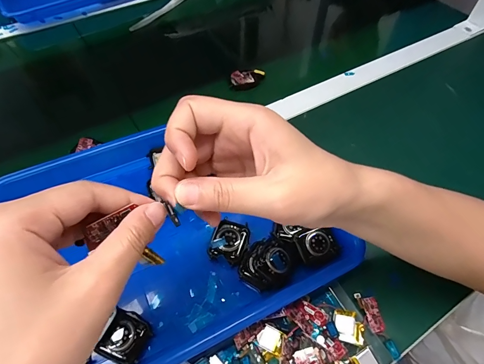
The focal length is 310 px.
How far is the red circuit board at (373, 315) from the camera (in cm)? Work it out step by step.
Edges: (367, 297), (380, 334)
Actual size ≈ 3.7 cm
Apparent size = √((380 - 367)² + (334 - 297)²) = 39 px
Depth = focal length × actual size / apparent size = 310 × 3.7 / 39 = 29.4 cm
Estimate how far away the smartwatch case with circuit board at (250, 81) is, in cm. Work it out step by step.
Edges: (230, 79), (264, 77)
Actual size ≈ 5.5 cm
Apparent size = √((264 - 230)² + (79 - 77)²) = 34 px
Depth = focal length × actual size / apparent size = 310 × 5.5 / 34 = 50.1 cm
